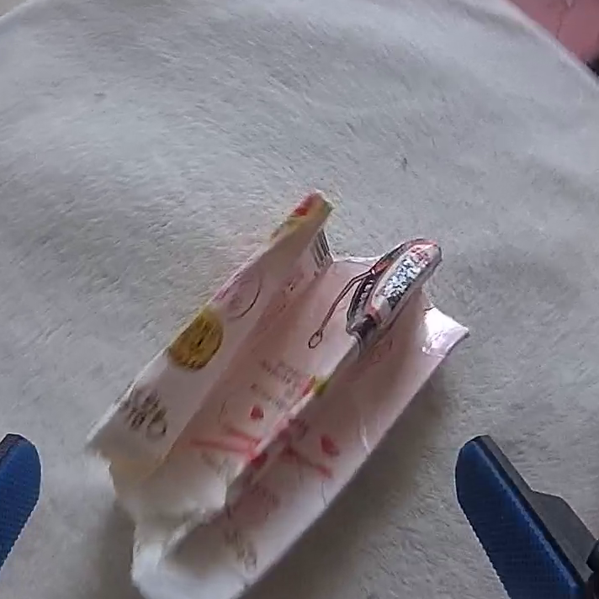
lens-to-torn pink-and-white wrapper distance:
11.1 centimeters.
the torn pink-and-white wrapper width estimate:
5.3 centimeters.
